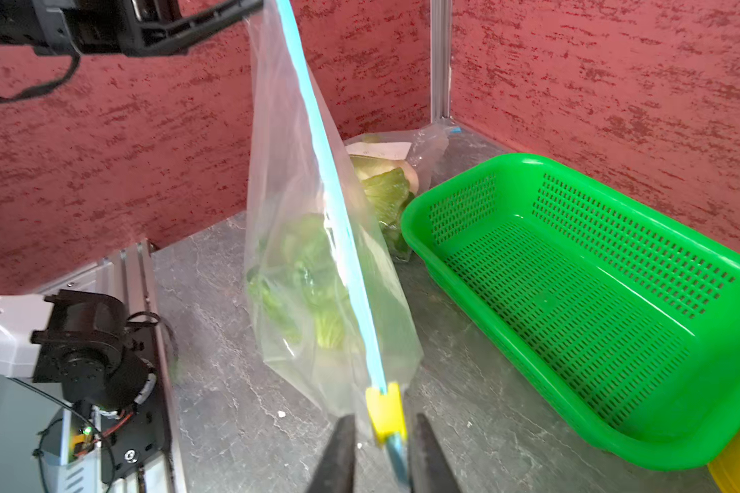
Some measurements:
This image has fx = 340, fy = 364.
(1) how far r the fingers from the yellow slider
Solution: 0.8 centimetres
